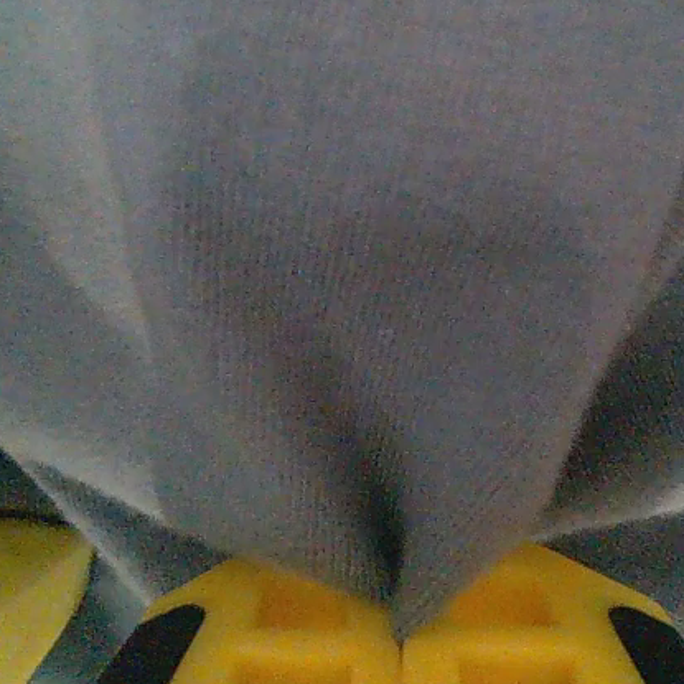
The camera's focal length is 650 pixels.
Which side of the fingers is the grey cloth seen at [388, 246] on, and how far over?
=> left: 0.2 centimeters
